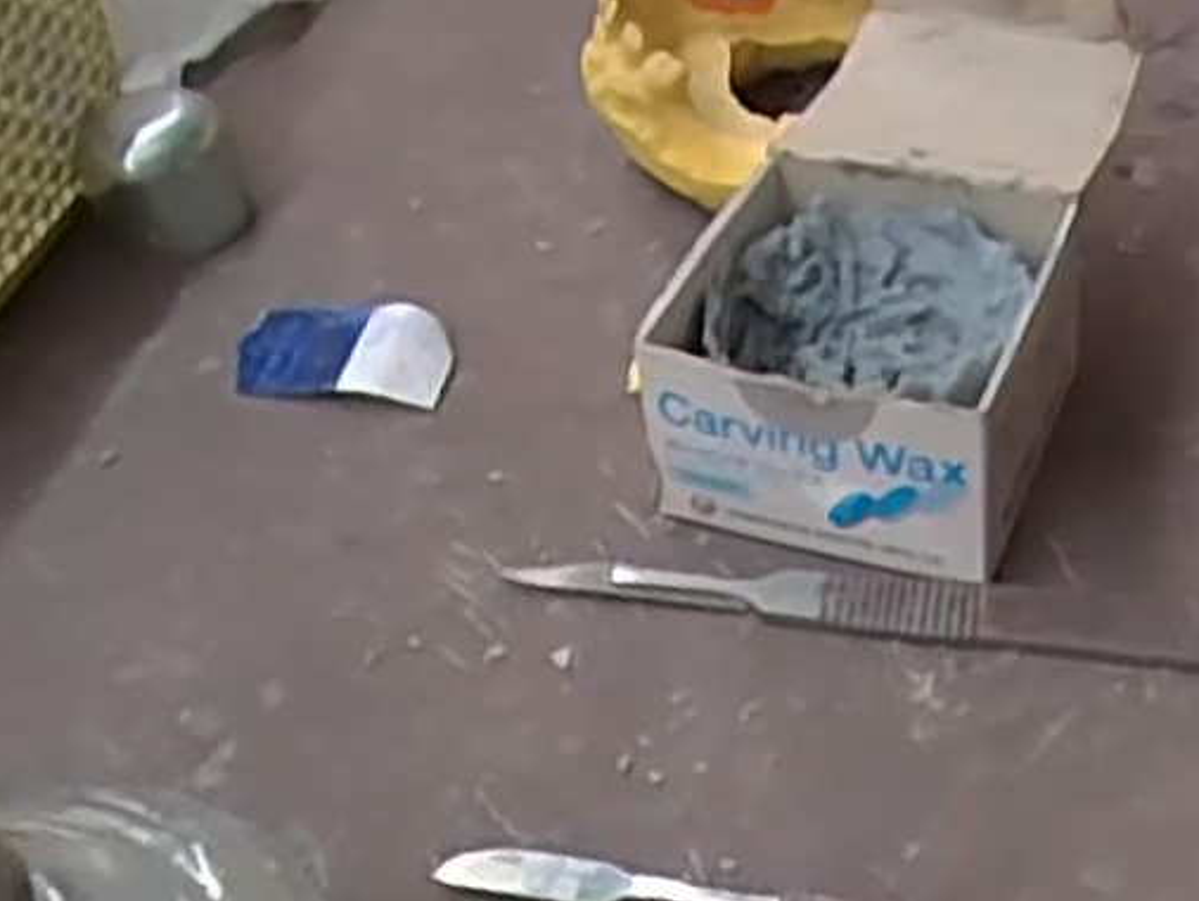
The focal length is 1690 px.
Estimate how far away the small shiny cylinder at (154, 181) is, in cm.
34.4
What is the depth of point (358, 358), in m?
0.302
